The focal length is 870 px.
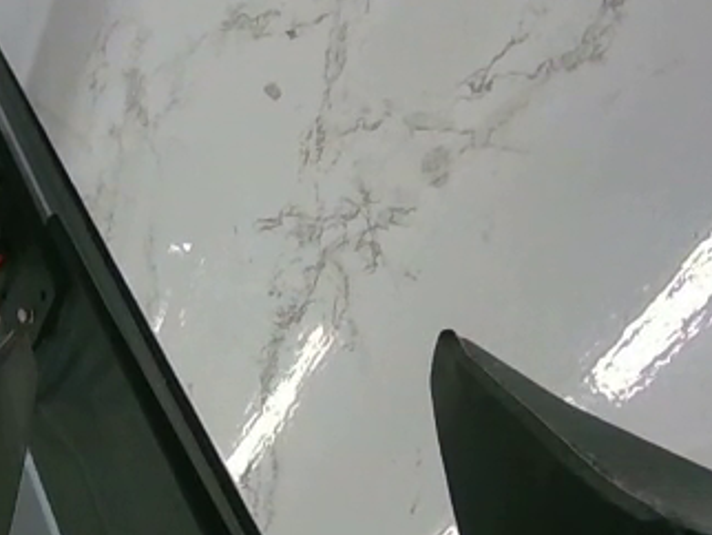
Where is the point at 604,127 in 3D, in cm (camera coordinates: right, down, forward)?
(6.8, -3.9, 25.1)

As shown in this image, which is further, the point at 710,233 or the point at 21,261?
the point at 21,261

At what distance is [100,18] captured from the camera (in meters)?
0.455

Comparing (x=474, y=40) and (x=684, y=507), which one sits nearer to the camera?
(x=684, y=507)

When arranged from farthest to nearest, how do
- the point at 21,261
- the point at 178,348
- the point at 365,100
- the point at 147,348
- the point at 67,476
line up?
the point at 21,261 > the point at 67,476 > the point at 147,348 > the point at 178,348 > the point at 365,100

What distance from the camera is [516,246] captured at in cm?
27.1

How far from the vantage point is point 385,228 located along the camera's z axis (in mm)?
309

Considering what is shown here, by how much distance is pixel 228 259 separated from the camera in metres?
0.373

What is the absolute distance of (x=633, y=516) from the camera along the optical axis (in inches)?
3.15

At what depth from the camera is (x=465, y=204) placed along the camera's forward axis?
0.284m

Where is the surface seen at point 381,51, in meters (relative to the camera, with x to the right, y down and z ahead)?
(0.008, -0.077, 0.310)

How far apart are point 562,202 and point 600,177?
0.013 metres

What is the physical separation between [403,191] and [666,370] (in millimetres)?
105

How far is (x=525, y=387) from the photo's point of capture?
12.1 cm

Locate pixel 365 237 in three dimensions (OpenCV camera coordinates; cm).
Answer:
(0.3, -1.1, 31.6)

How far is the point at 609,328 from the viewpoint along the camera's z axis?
251 millimetres

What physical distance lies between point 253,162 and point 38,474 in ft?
0.848

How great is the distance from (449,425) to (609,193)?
0.423ft

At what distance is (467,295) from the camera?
0.284 m

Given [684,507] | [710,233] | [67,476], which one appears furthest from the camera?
[67,476]

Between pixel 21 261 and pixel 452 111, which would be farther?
pixel 21 261

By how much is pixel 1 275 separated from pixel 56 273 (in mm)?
70

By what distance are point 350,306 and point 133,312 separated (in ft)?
0.530
